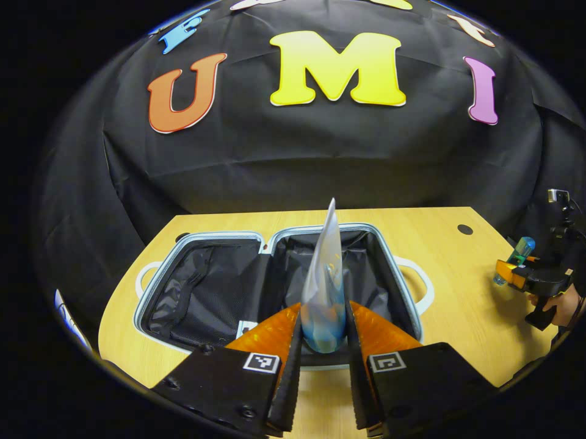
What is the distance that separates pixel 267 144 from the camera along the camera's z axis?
18.38 inches

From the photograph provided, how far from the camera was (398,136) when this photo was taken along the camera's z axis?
39.5cm

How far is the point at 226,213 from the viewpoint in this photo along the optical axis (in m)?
0.617

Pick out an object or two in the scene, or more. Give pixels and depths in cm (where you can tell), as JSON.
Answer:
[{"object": "bench", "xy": [452, 305], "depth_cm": 22.1}, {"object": "suitcase", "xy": [196, 293], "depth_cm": 29.6}, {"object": "pale squeeze tube", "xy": [324, 286]}]

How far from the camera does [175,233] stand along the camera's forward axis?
53.8 cm

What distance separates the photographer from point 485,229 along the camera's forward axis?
1.162 ft

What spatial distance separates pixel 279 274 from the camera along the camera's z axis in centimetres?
33.9

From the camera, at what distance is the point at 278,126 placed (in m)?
0.433

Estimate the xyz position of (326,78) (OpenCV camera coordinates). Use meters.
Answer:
(0.056, -0.381, 0.339)

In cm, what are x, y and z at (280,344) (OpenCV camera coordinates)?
(-1.0, 7.2, 8.0)

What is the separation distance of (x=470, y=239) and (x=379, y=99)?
471 millimetres

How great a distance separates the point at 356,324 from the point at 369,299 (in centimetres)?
20.8

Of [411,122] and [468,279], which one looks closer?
[468,279]

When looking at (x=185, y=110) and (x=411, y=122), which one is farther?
(x=185, y=110)

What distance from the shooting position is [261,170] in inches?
20.20

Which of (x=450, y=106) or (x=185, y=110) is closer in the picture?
(x=450, y=106)

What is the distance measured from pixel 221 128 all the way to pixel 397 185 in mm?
525

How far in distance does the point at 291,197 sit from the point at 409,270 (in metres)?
0.383
